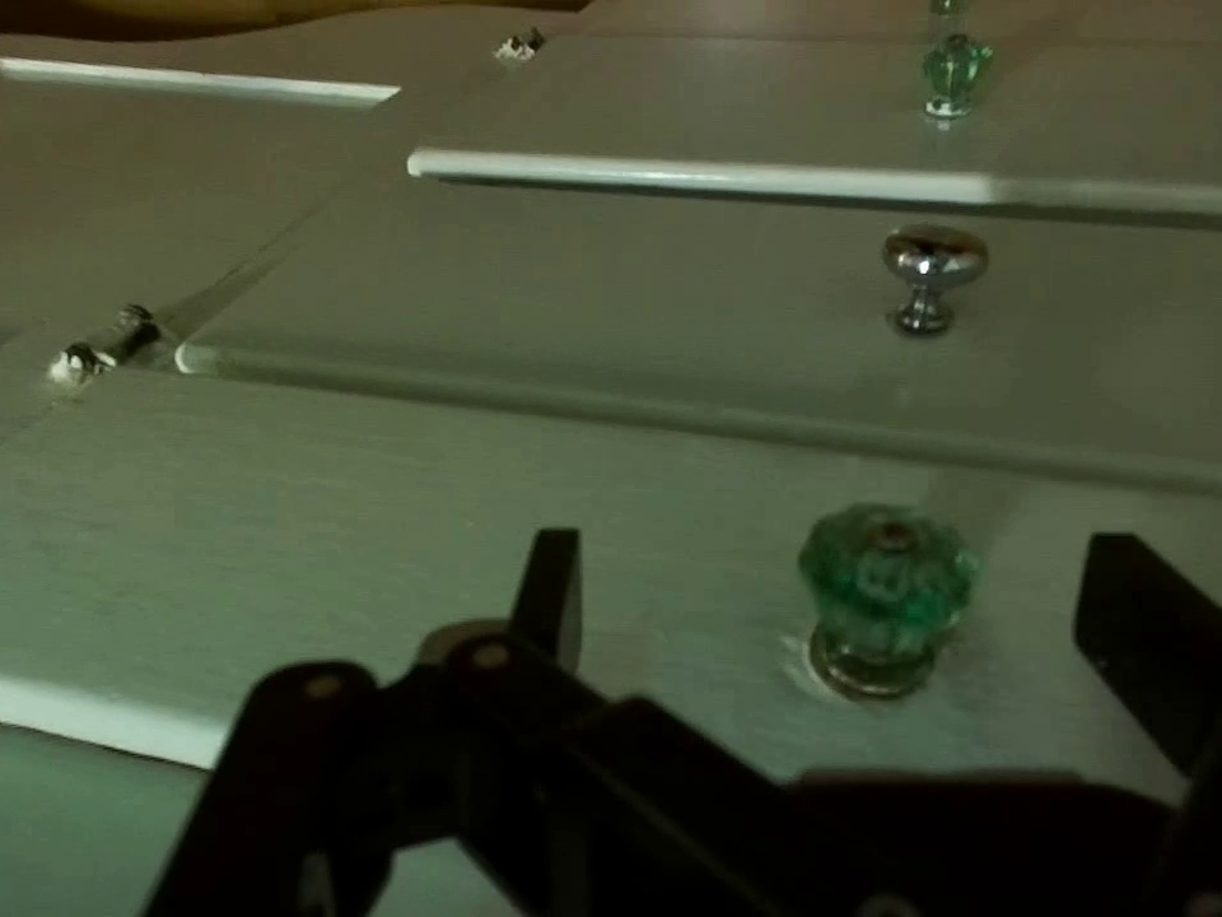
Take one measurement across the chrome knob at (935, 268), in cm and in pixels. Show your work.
True size ≈ 3.4 cm
Edges: (935, 227), (935, 334)
Apparent size = 334 − 227 = 107 px
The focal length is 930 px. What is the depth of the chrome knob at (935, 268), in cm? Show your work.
Depth = focal length × true size / apparent size = 930 × 3.4 / 107 = 29.6 cm
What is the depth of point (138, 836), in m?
0.171
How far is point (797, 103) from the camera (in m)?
0.434
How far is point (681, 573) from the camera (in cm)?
20.4
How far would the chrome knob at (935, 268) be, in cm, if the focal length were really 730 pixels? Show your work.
Depth = focal length × true size / apparent size = 730 × 3.4 / 107 = 23.2 cm
